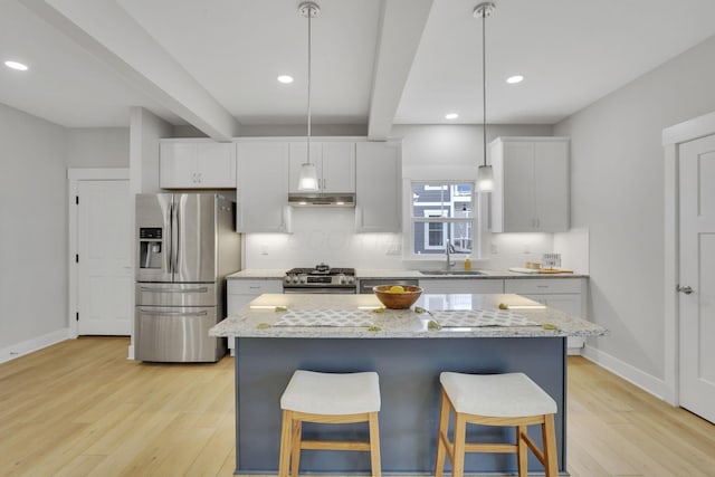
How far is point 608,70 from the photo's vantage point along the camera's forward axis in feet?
10.1

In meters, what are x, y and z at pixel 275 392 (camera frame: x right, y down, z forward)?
(-0.46, 0.86, 2.01)

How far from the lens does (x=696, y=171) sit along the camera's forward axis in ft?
8.84

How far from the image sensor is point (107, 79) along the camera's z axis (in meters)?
3.28

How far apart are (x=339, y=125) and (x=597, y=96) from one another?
2814mm

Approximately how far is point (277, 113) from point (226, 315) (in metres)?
2.37

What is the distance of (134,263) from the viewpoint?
386 cm

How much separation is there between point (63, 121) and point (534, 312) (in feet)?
17.9

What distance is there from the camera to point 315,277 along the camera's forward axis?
386 cm

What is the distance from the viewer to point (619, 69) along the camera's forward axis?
306 cm

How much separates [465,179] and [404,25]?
2.85 m

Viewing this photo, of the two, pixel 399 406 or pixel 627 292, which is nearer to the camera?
pixel 399 406

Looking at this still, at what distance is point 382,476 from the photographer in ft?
6.52

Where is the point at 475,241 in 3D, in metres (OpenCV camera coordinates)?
(1.50, 0.04, 4.59)

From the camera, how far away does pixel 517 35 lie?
251cm

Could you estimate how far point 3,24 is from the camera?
2.39 metres

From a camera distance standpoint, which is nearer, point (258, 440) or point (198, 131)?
point (258, 440)

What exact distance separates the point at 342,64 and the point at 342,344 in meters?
2.22

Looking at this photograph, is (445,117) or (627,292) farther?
(445,117)

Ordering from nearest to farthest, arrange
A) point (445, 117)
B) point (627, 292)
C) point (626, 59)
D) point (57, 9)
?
point (57, 9)
point (626, 59)
point (627, 292)
point (445, 117)

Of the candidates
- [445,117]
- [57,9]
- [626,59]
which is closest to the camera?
[57,9]

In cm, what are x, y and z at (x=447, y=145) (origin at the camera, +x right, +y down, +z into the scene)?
(113, -117, 455)

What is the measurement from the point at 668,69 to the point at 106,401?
5316 millimetres
